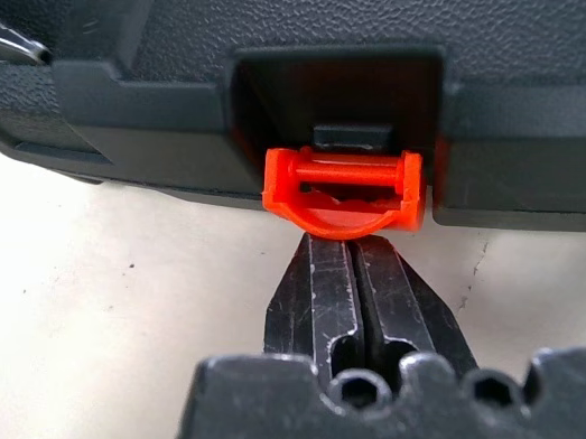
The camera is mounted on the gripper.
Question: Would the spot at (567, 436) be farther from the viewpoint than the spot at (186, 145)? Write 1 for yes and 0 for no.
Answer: 0

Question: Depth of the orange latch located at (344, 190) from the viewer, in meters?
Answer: The camera is 0.082 m from the orange latch located at (344, 190).

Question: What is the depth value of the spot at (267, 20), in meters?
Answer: Around 0.069 m.

